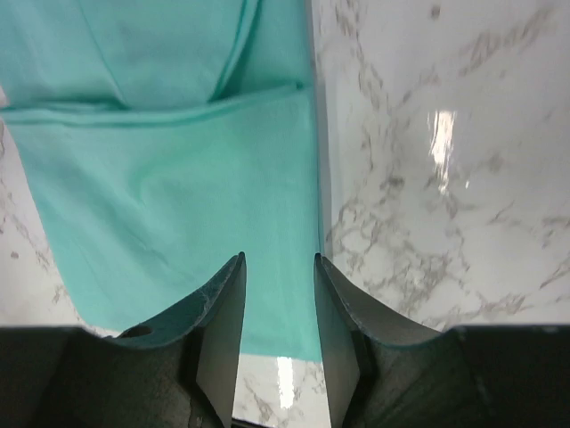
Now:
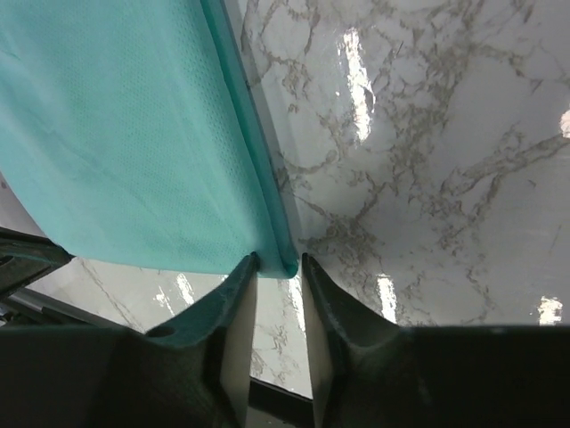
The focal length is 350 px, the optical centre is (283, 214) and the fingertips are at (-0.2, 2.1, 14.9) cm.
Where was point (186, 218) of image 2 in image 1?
[258, 322]
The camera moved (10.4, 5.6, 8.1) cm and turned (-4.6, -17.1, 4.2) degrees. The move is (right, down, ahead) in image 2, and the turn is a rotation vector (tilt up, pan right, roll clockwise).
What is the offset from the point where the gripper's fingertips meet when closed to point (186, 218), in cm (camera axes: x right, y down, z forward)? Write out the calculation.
Match in image 1: (258, 322)
Lens distortion: small
Without the rotation = (258, 322) rotated by (4.6, 17.1, -4.2) degrees = (370, 292)
Parallax in x = 370 - 186 = 184 px
Pixels from centre = 370 - 283 = 87 px
Depth = (focal length * move right - pixels from centre * move ahead) / parallax = (350 * 10.4 - 87 * 8.1) / 184 = (3640 - 704.7) / 184 = 2935.3 / 184 = 16.0 cm
Right of the camera = (x - centre x) * depth / focal length = (186 - 283) * 16.0 / 350 = -4.4 cm
Down from the camera = (y - centre y) * depth / focal length = (218 - 214) * 16.0 / 350 = 0.2 cm
Offset = (right, down, depth) - fingertips = (-4.4, 0.2, 16.0) - (-0.2, 2.1, 14.9) = (-4.2, -1.9, 1.1) cm
Between the fingers? no
